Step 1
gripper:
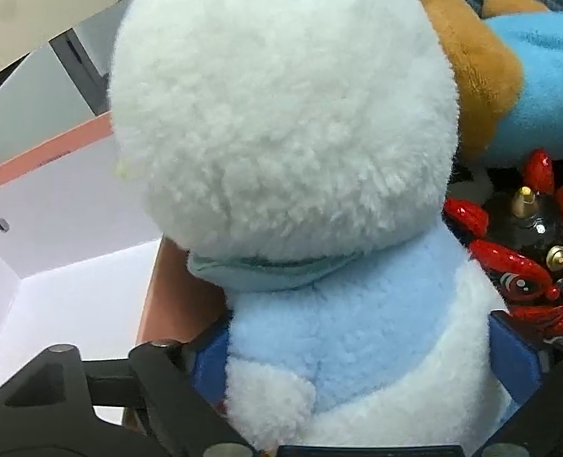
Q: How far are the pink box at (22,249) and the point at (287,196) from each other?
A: roughly 0.394 metres
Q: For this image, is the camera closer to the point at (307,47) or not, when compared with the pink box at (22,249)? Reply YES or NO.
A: YES
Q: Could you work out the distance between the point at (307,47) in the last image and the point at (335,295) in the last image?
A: Around 0.064 metres.
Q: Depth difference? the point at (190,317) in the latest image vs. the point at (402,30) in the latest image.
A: Something like 0.061 metres.
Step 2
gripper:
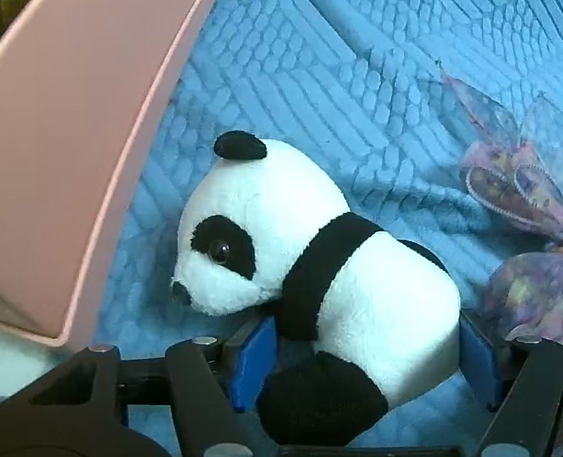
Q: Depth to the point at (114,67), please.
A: It's about 0.156 metres away.
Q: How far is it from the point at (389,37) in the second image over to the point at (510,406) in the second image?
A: It's about 0.268 metres.
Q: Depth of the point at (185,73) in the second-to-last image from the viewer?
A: Estimated at 0.105 metres.
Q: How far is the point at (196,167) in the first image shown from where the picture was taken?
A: 0.110 metres from the camera.
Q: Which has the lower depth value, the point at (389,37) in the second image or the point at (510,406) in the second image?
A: The point at (510,406) in the second image, I think.
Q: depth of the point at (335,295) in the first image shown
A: 0.125 metres, roughly.
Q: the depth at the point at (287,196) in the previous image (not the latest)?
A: It's 0.112 metres away.
